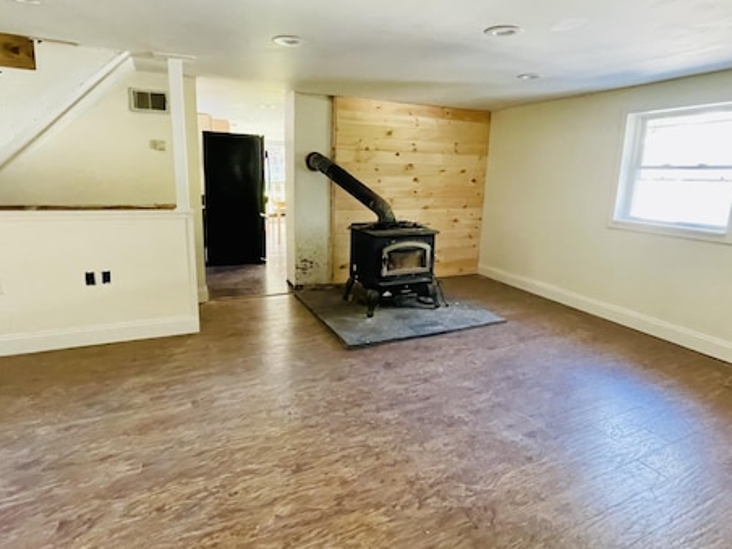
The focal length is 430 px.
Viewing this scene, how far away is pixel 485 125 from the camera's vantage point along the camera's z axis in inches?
209

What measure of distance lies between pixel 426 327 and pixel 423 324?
8cm

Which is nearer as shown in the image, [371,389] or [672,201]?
[371,389]

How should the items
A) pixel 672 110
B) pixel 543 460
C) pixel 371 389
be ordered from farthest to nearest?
pixel 672 110, pixel 371 389, pixel 543 460

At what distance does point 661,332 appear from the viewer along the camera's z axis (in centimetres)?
358

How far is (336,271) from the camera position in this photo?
504 centimetres

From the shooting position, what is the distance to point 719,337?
319 centimetres

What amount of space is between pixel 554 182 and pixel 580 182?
34cm

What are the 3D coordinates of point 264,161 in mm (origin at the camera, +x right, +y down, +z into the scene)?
(-1371, -1578, 5824)

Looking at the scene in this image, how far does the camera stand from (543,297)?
15.5 ft

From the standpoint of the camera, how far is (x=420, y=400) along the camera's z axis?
258cm

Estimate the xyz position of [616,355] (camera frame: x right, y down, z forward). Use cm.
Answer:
(193, 61, 323)

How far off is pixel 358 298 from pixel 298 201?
126 cm

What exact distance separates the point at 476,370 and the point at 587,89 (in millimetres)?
2845

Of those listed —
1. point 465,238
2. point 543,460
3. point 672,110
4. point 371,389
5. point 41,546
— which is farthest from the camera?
point 465,238

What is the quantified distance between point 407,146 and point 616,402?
3.47 meters

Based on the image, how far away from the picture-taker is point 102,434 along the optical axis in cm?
224

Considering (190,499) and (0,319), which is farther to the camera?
(0,319)

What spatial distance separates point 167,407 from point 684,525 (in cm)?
253

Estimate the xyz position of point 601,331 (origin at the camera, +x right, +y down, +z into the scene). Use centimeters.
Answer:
(211, 49, 373)

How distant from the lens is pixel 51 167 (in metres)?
3.70

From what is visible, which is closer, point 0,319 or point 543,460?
point 543,460

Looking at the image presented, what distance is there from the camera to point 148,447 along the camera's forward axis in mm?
2147
